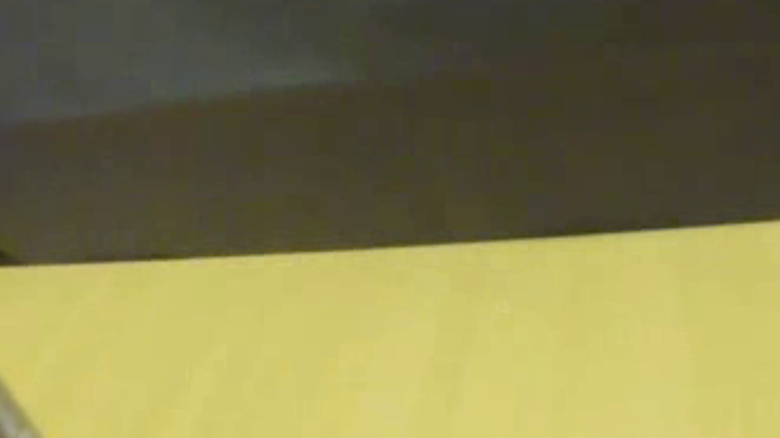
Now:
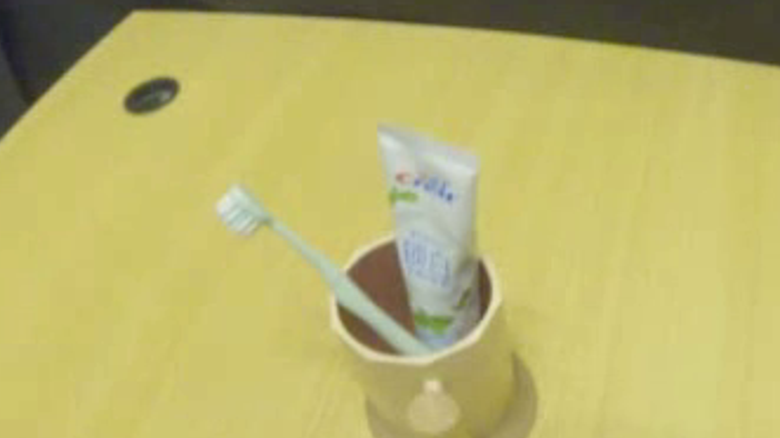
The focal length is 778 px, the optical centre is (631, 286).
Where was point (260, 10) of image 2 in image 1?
[53, 259]
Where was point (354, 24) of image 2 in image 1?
[124, 264]
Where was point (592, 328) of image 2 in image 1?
out of view
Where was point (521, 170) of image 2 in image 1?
[224, 398]
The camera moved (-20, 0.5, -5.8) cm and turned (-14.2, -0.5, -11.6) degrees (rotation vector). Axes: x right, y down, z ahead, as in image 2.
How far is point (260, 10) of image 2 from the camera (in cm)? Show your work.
Same point in image 1: (53, 259)
Lens distortion: too large to triangulate
Estimated depth ≈ 68.1 cm
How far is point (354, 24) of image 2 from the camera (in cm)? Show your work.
Same point in image 1: (124, 264)
Lens distortion: too large to triangulate
Estimated depth ≈ 67.6 cm
